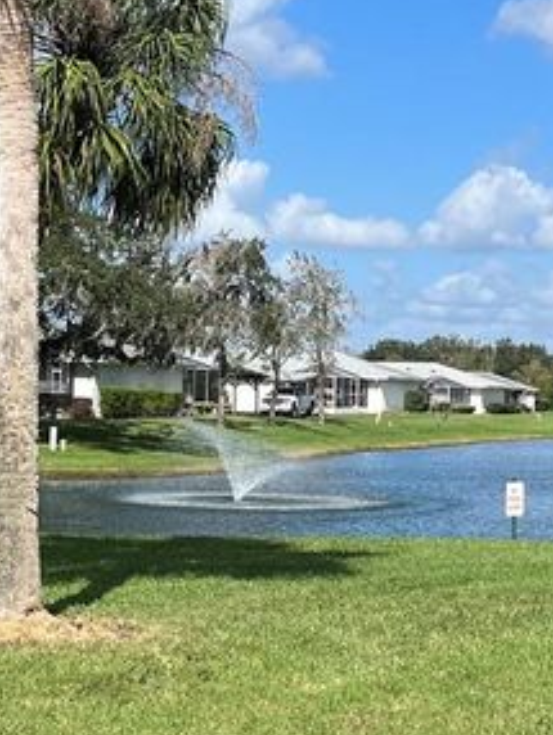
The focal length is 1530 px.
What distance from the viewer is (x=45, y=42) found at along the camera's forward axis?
16.3 meters

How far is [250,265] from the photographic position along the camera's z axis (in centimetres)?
5936

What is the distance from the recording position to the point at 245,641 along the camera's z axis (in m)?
8.31

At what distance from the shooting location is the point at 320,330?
64.6 metres

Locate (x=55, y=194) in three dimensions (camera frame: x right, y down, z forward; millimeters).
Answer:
(-2349, -1843, 16363)

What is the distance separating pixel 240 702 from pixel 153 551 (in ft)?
23.7

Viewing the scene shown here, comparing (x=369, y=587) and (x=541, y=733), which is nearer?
(x=541, y=733)

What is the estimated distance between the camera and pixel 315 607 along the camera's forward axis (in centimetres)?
971

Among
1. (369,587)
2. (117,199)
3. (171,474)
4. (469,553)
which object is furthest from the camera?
(171,474)

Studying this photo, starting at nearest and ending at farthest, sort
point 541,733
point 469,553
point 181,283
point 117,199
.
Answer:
1. point 541,733
2. point 469,553
3. point 117,199
4. point 181,283

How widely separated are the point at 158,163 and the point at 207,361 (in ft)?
175

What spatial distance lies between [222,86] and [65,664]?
1008 centimetres

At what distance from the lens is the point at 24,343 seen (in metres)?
8.70

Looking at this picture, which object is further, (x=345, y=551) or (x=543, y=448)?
(x=543, y=448)

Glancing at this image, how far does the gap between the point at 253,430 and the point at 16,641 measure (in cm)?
5289

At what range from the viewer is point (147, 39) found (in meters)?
16.3

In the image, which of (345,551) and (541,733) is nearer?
(541,733)

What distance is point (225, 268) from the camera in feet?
190

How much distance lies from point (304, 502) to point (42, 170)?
14.1m

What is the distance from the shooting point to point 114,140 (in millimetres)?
15811

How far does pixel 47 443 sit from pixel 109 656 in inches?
1449

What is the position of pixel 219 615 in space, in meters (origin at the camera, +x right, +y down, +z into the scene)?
(-0.34, 1.51, 9.31)

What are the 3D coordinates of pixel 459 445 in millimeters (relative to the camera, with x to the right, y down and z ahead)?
(7477, 3216, 62509)
